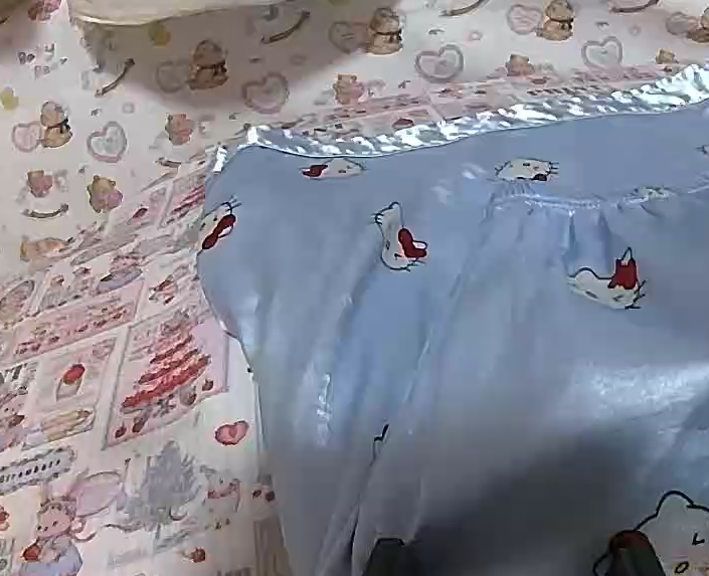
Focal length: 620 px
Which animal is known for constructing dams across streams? The beaver is known for constructing dams across streams.
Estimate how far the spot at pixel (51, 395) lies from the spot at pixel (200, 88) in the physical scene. 277 mm
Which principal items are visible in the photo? A glossy cat-print garment, a printed cloth, and dark gripper tips
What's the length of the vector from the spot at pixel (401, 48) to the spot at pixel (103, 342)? 303 mm
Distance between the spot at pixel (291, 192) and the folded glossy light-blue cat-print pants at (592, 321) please 142 mm
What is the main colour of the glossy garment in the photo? Light blue
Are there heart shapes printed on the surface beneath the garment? Yes, heart shapes are printed on that surface.
